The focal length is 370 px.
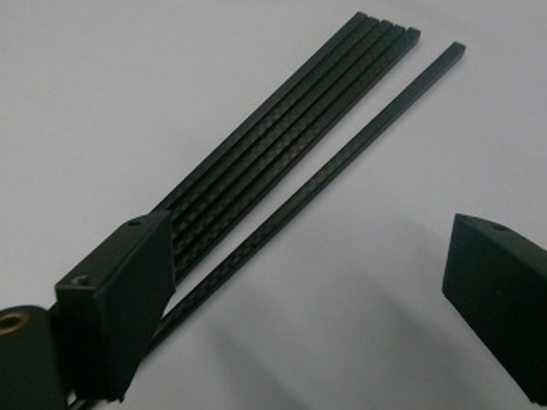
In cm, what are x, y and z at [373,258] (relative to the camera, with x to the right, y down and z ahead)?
(3.4, 1.8, 12.5)

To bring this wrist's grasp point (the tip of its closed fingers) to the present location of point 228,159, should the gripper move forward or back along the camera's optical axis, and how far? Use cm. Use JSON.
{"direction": "forward", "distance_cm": 3.2}

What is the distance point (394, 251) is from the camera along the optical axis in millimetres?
126

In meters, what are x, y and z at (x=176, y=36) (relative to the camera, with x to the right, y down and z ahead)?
(-0.049, -0.085, 0.186)

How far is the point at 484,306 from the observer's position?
0.079m

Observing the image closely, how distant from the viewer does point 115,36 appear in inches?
7.46

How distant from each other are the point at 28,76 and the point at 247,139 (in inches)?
4.66

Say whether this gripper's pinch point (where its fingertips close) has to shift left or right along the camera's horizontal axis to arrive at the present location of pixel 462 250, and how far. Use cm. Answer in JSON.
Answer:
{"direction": "right", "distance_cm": 3.5}

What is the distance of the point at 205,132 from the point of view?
15.5 cm

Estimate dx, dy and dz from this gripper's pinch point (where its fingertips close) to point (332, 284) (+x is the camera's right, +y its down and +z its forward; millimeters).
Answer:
(11, 20, 9)

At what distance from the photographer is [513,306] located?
0.071 metres

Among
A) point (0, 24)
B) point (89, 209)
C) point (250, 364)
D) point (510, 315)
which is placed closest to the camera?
point (510, 315)

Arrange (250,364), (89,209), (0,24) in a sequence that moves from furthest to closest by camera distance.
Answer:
1. (0,24)
2. (89,209)
3. (250,364)

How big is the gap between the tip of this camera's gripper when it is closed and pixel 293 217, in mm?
22

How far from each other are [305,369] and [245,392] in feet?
0.061

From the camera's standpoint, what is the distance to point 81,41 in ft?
0.620

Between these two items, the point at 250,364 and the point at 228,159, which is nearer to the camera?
the point at 250,364

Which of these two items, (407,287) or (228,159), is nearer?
(407,287)

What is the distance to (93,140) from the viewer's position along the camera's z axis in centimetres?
15.7

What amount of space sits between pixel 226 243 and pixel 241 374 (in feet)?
0.142

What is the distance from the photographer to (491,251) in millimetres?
77

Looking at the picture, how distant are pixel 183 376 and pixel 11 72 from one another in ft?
0.557

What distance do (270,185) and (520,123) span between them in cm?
10.4

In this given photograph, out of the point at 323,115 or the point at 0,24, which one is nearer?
the point at 323,115

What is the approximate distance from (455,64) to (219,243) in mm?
132

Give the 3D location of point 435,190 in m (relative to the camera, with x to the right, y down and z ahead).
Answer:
(0.059, -0.005, 0.136)

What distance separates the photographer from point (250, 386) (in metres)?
0.109
